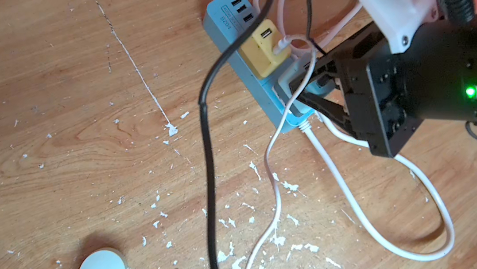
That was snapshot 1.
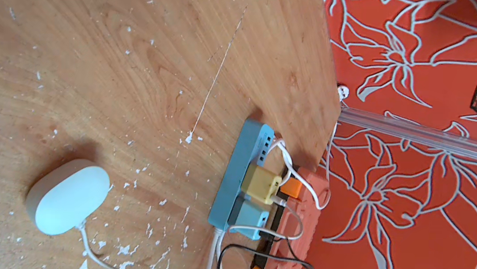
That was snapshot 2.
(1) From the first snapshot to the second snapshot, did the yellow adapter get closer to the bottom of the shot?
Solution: yes
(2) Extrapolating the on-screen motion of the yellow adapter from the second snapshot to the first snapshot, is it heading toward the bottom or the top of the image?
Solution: the top
